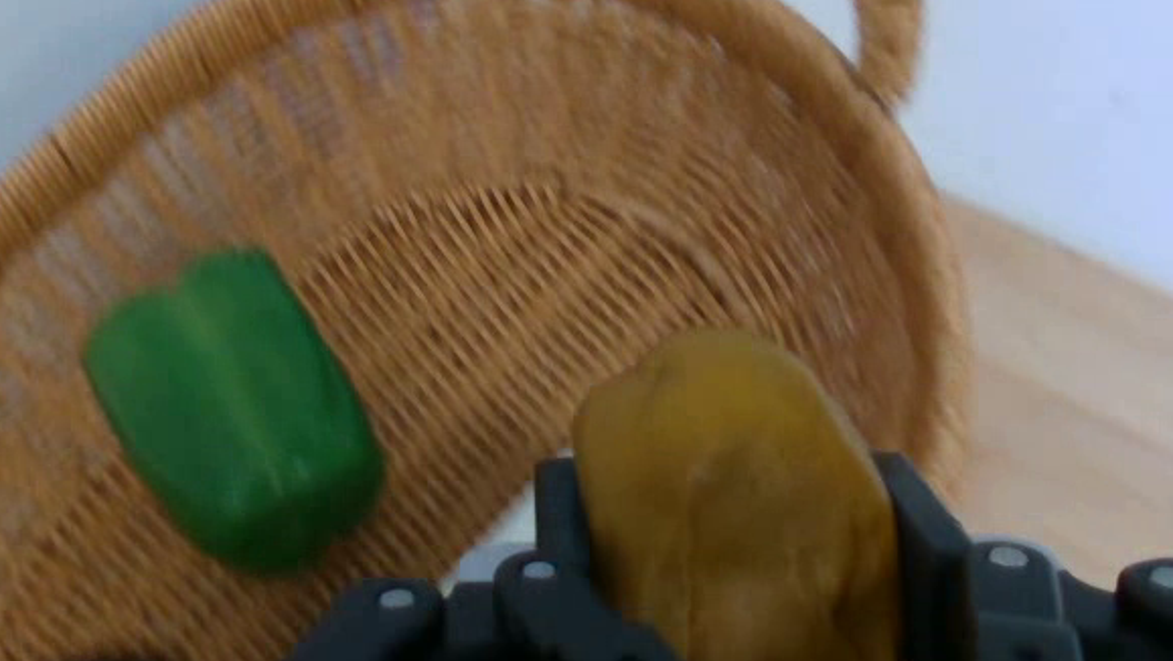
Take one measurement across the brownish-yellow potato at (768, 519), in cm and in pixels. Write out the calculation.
Actual size ≈ 4.0 cm
Opposite edges: (593, 532), (892, 510)
Size in pixels = √((892 − 593)² + (532 − 510)²) = 300 px
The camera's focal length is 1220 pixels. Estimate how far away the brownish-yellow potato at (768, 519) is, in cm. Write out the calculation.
Distance from the camera = focal length × actual size ÷ size in pixels = 1220 × 4.0 ÷ 300 = 16.3 cm
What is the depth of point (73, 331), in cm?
37.0
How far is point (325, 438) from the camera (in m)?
0.319
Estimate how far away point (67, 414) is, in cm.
37.5
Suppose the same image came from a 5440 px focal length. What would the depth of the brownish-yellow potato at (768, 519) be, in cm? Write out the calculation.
Distance from the camera = focal length × actual size ÷ size in pixels = 5440 × 4.0 ÷ 300 = 72.5 cm
